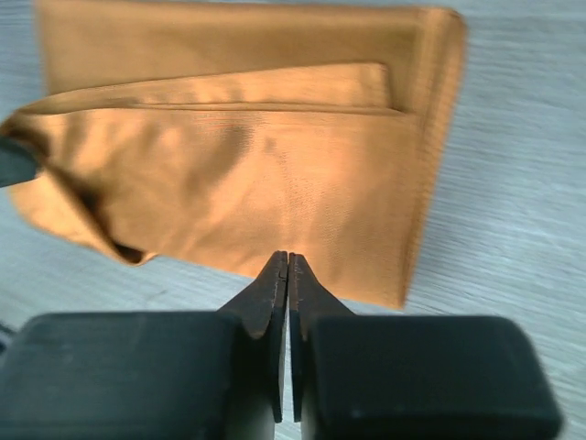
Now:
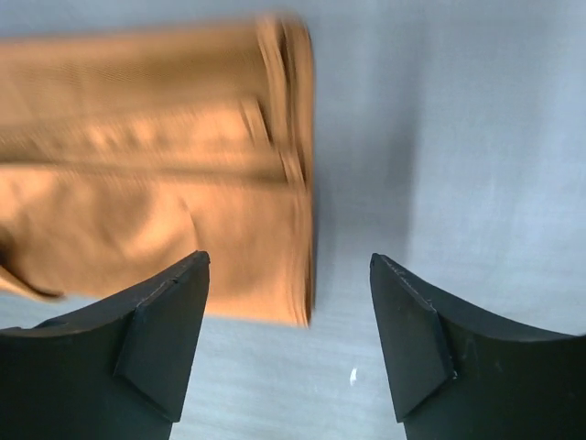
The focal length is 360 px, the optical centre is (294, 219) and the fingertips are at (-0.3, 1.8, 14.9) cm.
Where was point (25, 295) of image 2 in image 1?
[103, 251]
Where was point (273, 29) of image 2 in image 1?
[434, 11]
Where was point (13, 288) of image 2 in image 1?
[94, 241]
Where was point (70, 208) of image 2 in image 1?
[157, 154]
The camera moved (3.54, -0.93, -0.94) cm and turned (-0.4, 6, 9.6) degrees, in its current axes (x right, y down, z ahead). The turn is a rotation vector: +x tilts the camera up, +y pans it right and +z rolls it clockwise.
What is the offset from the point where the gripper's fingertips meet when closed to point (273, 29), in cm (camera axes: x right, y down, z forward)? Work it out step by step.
In image 1: (434, 11)
Lens distortion: small
Corrected for the turn = (434, 11) rotated by (0.4, -6, -9.6) degrees = (357, -3)
Disparity in x = 357 - 273 = 84 px
Pixels from centre = 357 - 294 = 63 px
Depth = (focal length * move right - pixels from centre * move ahead) / disparity = (360 * 3.54 - 63 * (-0.94)) / 84 = (1274.4 - (-59.22)) / 84 = 1333.62 / 84 = 15.9 cm
Right of the camera = (x - centre x) * depth / focal length = (273 - 294) * 15.9 / 360 = -0.9 cm
Down from the camera = (y - centre y) * depth / focal length = (29 - 219) * 15.9 / 360 = -8.4 cm
Offset = (right, down, depth) - fingertips = (-0.9, -8.4, 15.9) - (-0.3, 1.8, 14.9) = (-0.6, -10.2, 1.0) cm
Would closing now pinch that exact spot? no
